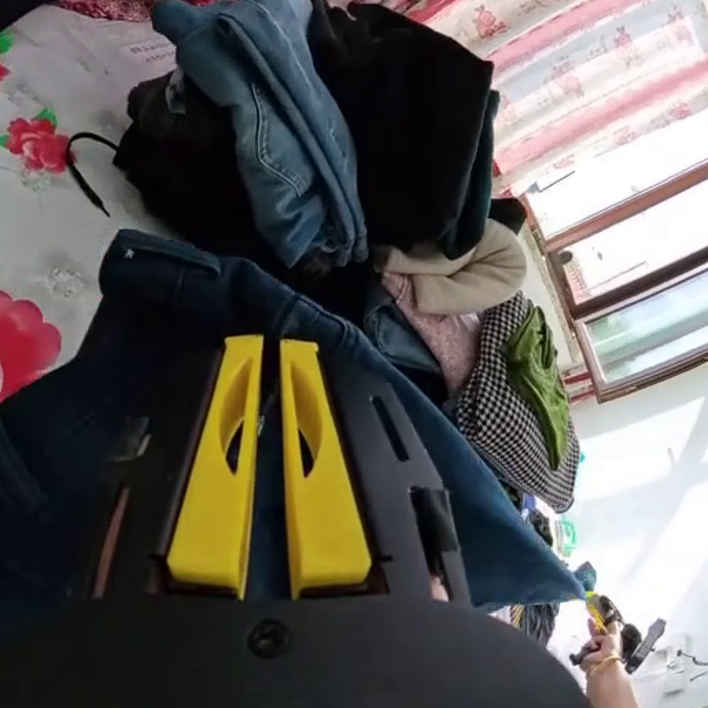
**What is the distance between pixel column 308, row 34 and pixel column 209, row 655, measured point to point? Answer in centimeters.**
46.3 centimeters

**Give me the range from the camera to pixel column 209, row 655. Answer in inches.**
1.7 inches

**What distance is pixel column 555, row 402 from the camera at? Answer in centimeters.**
73.3 centimeters

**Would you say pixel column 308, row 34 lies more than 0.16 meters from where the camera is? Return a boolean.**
true

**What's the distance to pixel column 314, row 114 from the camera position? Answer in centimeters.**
33.0 centimeters

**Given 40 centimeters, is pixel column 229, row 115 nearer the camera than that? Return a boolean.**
true

